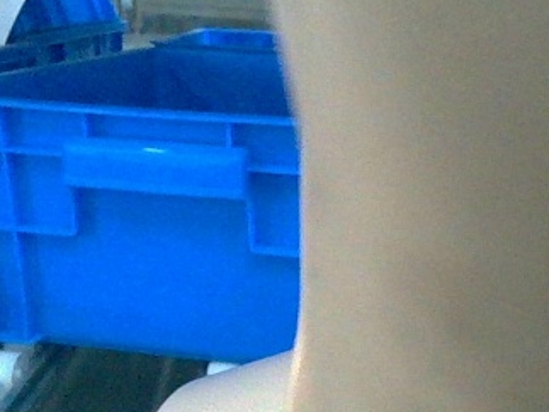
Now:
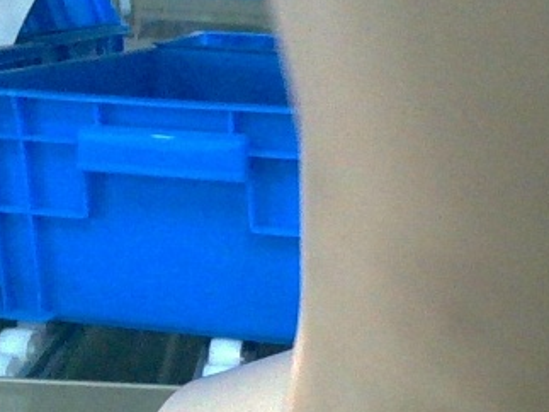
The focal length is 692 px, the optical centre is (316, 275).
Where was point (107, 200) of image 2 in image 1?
[97, 216]
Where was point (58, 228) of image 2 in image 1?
[45, 245]
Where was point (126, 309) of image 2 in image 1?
[119, 331]
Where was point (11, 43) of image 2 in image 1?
[1, 43]
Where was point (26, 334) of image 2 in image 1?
[12, 357]
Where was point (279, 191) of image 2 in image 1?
[280, 208]
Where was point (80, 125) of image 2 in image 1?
[67, 136]
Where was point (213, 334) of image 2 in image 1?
[210, 358]
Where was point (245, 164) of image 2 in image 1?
[245, 180]
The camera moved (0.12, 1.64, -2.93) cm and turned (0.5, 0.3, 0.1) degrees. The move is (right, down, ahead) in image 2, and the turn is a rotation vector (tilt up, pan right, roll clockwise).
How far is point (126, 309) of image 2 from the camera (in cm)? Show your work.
Same point in image 1: (119, 331)
Lens distortion: small
With the camera's turn undone = (119, 331) rotated by (-0.5, -0.3, -0.1) degrees = (115, 338)
Disparity in y = 338 - 309 = 29 px
Pixels from centre = 338 - 275 = 63 px
Depth = (focal length * move down - pixels from centre * move ahead) / disparity = (692 * 1.64 - 63 * (-2.93)) / 29 = (1134.88 - (-184.59)) / 29 = 1319.47 / 29 = 45.5 cm
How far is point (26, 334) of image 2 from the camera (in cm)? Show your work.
Same point in image 1: (12, 357)
Lens distortion: small
With the camera's turn undone = (12, 357) rotated by (-0.5, -0.3, -0.1) degrees = (7, 364)
Disparity in y = 364 - 334 = 30 px
Pixels from centre = 364 - 275 = 89 px
Depth = (focal length * move down - pixels from centre * move ahead) / disparity = (692 * 1.64 - 89 * (-2.93)) / 30 = (1134.88 - (-260.77)) / 30 = 1395.65 / 30 = 46.5 cm
